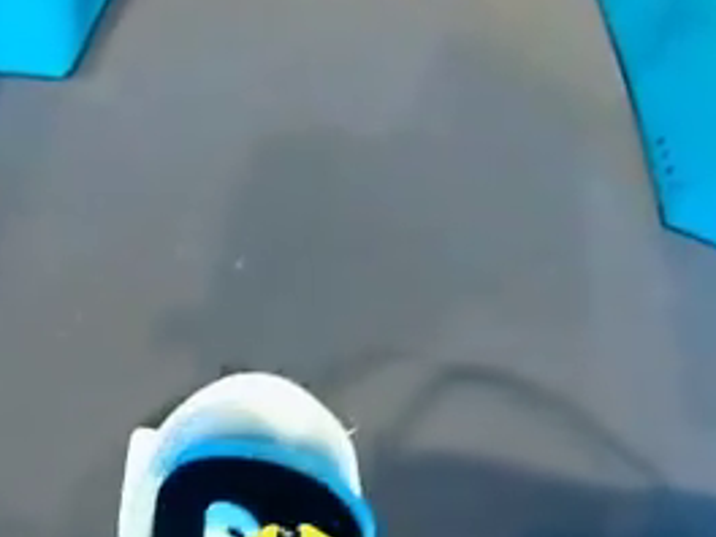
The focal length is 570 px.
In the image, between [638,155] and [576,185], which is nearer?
[576,185]

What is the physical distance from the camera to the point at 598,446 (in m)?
0.294

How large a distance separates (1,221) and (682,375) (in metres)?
0.415

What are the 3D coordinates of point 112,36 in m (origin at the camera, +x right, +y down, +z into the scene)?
(-0.143, -0.144, 0.303)

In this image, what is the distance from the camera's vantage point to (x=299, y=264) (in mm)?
279

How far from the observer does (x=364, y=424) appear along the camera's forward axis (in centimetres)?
25.8

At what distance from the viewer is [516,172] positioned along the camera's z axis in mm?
351

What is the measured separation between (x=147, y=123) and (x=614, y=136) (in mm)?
333

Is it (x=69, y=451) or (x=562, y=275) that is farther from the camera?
(x=562, y=275)

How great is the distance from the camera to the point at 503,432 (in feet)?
0.914

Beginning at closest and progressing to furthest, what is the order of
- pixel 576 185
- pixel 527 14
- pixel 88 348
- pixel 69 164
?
pixel 88 348, pixel 69 164, pixel 576 185, pixel 527 14

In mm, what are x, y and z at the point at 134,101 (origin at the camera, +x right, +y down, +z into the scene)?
(-120, -94, 289)

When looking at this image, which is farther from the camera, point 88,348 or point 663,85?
point 663,85

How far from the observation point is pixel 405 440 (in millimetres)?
261

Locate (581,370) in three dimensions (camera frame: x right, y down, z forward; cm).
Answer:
(13.0, 5.6, 30.9)

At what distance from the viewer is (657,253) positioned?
0.370 m

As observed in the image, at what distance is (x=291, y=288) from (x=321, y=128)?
0.328 feet

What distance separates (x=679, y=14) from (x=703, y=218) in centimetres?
16.4

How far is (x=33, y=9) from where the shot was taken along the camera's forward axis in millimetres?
233

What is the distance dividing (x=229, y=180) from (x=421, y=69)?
159 millimetres

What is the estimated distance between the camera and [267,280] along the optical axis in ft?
0.889

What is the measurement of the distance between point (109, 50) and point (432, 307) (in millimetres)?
237

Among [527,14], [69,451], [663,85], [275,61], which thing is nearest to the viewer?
[69,451]
